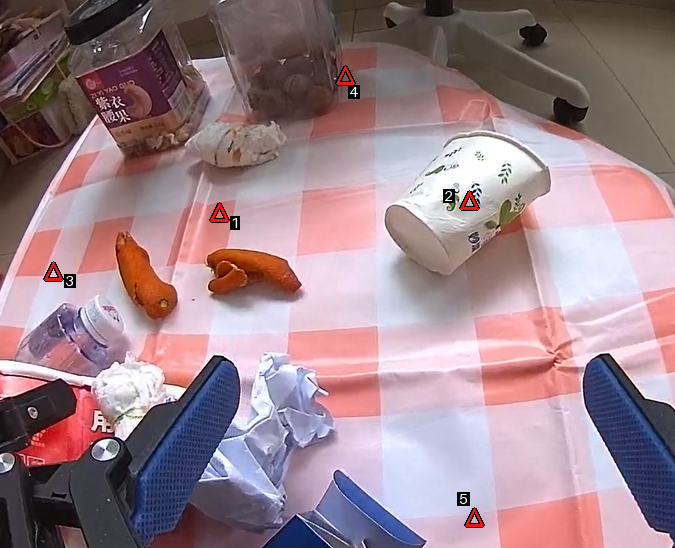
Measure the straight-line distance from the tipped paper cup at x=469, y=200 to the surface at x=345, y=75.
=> Approximately 25.0 cm.
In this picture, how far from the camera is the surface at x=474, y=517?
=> Approximately 17.9 cm.
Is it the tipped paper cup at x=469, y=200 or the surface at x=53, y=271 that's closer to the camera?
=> The tipped paper cup at x=469, y=200.
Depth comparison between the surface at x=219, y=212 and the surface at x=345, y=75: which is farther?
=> The surface at x=345, y=75.
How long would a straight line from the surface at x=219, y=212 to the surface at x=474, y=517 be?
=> Approximately 27.4 cm.
